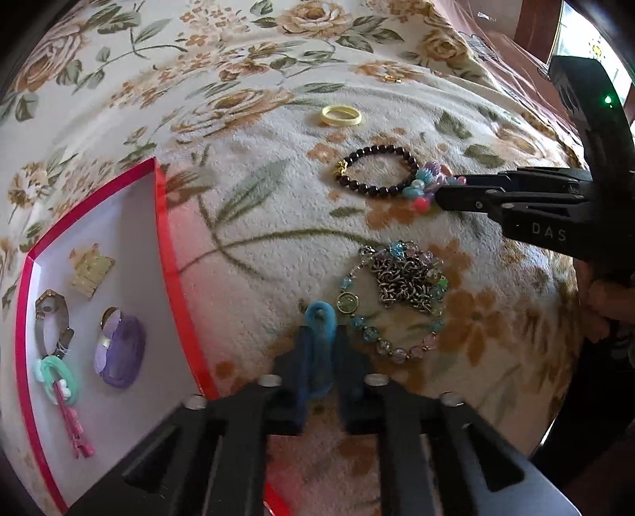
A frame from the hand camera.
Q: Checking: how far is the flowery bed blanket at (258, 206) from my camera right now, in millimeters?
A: 177
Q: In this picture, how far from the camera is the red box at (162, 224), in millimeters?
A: 156
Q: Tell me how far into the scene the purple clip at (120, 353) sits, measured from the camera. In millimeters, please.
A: 114
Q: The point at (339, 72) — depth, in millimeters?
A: 304
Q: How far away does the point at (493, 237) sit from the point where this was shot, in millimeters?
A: 152
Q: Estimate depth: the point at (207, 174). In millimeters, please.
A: 198
